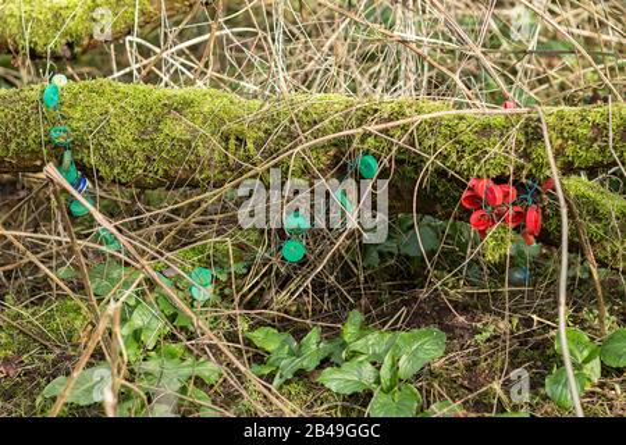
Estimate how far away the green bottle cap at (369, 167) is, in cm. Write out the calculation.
Opposite edges: (368, 153), (368, 179)
Physical size ≈ 8.2 cm
Size in pixels = 179 - 153 = 26 px
Focal length ≈ 910 px
Depth = focal length * physical size / size in pixels = 910 * 8.2 / 26 = 287.0 cm
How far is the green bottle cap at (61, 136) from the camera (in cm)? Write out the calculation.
Opposite edges: (49, 136), (70, 136)
Physical size ≈ 7.3 cm
Size in pixels = 70 - 49 = 21 px
Depth = focal length * physical size / size in pixels = 910 * 7.3 / 21 = 316.3 cm
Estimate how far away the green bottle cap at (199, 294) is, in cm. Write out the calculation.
Opposite edges: (189, 292), (212, 292)
Physical size ≈ 7.4 cm
Size in pixels = 212 - 189 = 23 px
Depth = focal length * physical size / size in pixels = 910 * 7.4 / 23 = 292.8 cm
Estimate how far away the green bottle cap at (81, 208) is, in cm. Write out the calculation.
Opposite edges: (68, 204), (92, 204)
Physical size ≈ 8.4 cm
Size in pixels = 92 - 68 = 24 px
Depth = focal length * physical size / size in pixels = 910 * 8.4 / 24 = 318.5 cm
